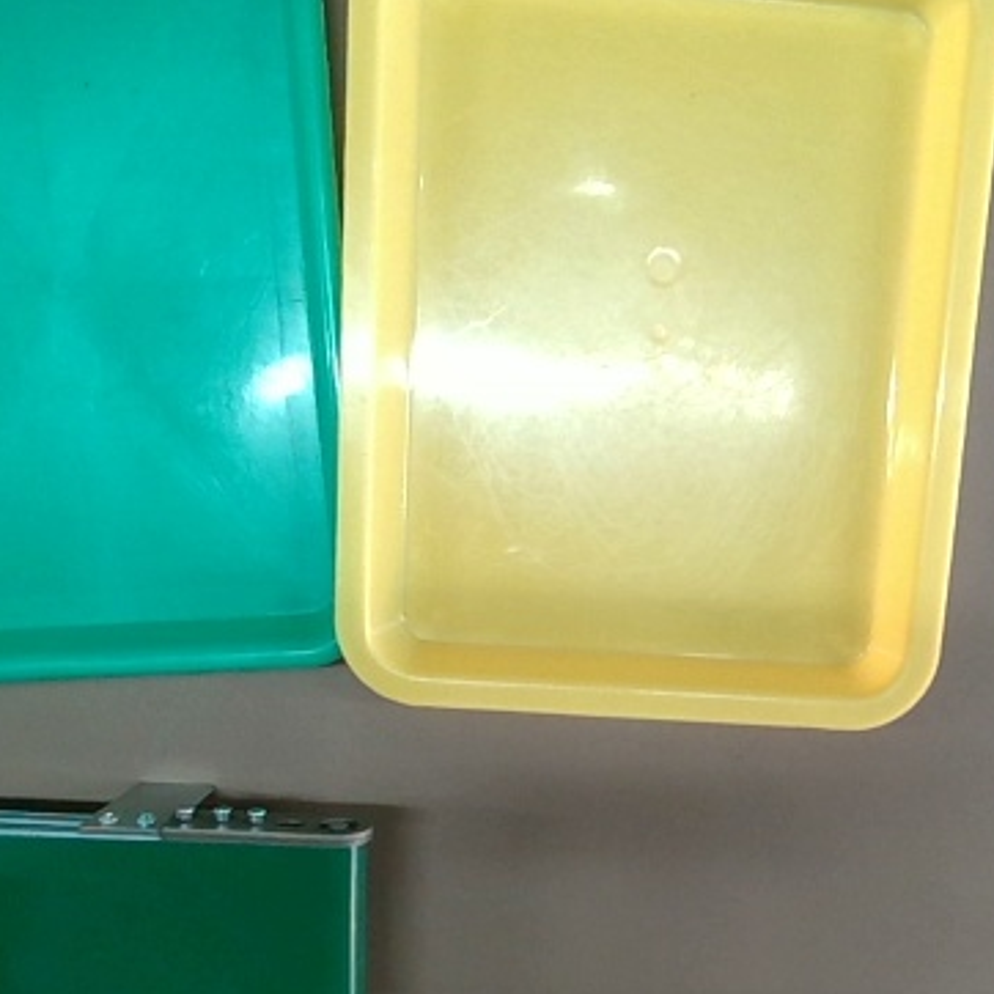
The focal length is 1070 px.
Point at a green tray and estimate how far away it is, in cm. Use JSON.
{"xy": [50, 240], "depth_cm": 45.2}
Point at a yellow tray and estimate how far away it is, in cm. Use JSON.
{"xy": [668, 229], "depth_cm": 46.2}
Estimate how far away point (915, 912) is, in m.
0.52
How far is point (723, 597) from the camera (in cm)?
49.0
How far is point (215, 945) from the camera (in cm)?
43.6
